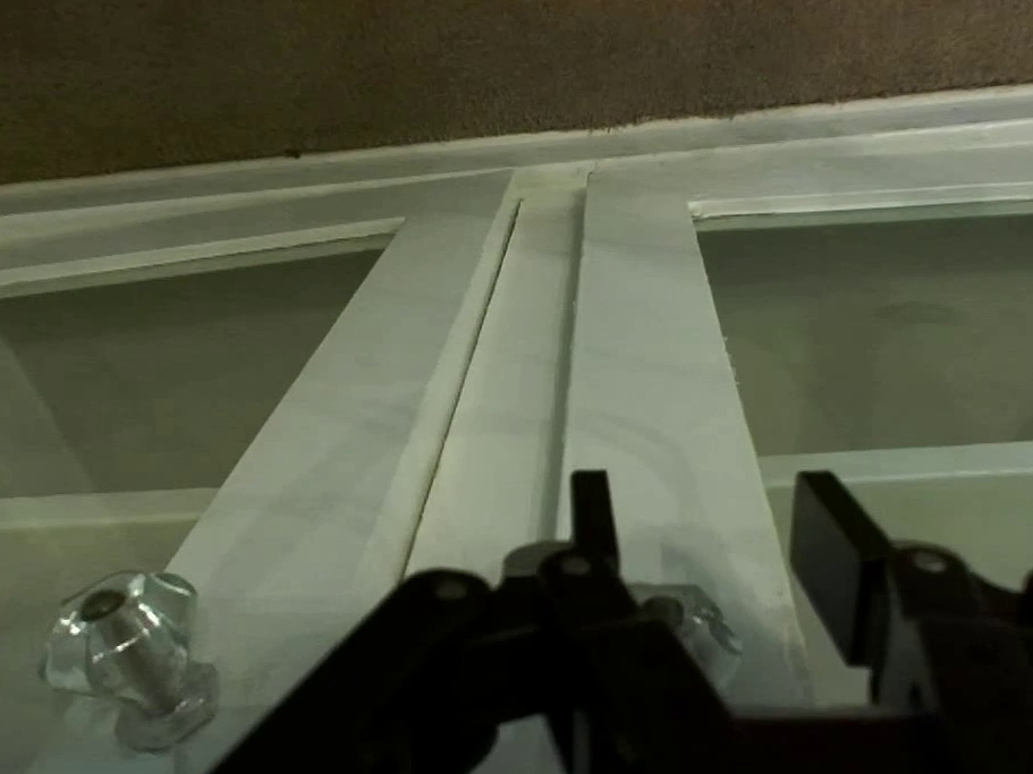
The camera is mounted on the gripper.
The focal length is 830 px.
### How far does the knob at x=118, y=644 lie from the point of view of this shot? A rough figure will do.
Close to 159 millimetres.

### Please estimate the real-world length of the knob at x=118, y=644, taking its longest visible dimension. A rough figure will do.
I make the knob at x=118, y=644 about 37 millimetres.

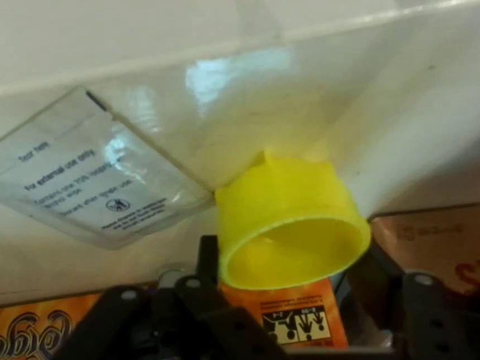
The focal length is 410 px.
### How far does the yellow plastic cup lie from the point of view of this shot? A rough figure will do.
Close to 164 millimetres.

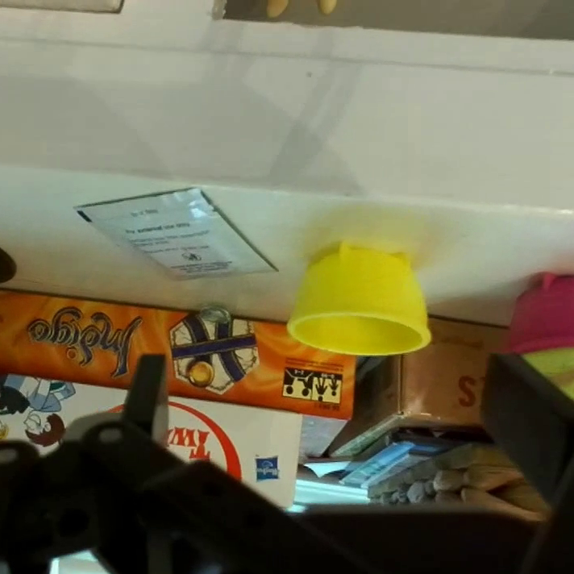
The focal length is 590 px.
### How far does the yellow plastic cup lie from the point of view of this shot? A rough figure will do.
Close to 228 millimetres.

